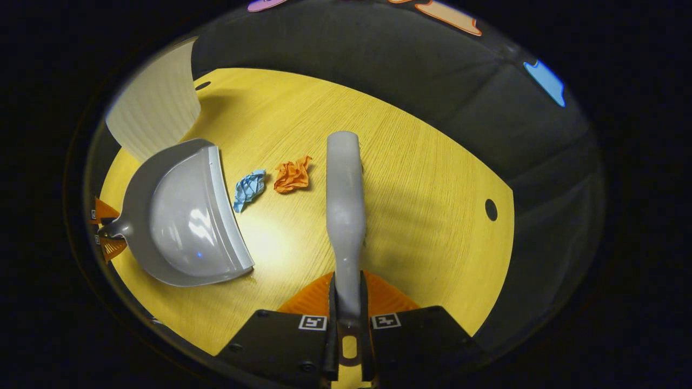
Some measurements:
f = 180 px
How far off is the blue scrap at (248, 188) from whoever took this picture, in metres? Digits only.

0.193

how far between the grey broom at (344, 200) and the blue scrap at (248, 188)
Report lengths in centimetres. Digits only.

14.4

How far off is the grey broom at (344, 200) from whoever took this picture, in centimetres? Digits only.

12.1

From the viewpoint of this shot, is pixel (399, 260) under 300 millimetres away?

Yes

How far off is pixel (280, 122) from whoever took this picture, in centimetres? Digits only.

27.1

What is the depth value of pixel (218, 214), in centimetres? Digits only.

19.1

